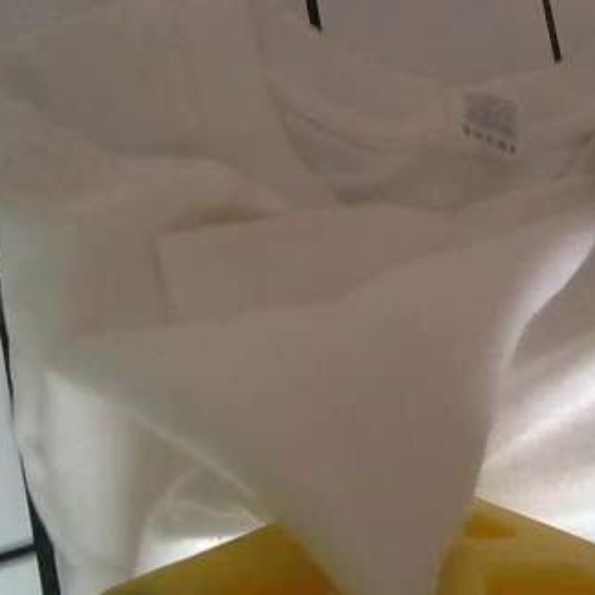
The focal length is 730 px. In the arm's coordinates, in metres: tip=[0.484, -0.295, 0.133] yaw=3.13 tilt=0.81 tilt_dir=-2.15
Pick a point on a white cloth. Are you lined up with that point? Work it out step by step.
White cloth: at (242, 198)
Spot straight below the gripper: (186, 461)
Offset right in the image ≈ 0.010 m
Offset up in the image ≈ 0.074 m
Image right, in the arm's axes = (cos(yaw), sin(yaw)) = (cos(3.13), sin(3.13)) = (-1.000, 0.012)
Image up, in the arm's axes = (-sin(yaw), cos(yaw)) = (-0.012, -1.000)
Move = offset right × image right + offset up × image up = 0.010 × (-1.000, 0.012) + 0.074 × (-0.012, -1.000) = (-0.011, -0.074) m
Target = tip + move = (0.484, -0.295) + (-0.011, -0.074) = (0.473, -0.369) m
Length of the move = √((-0.011)² + (-0.074)²) = 0.075 m
Lined up (within 0.02 m)? 0.075 ≥ 0.02, so no
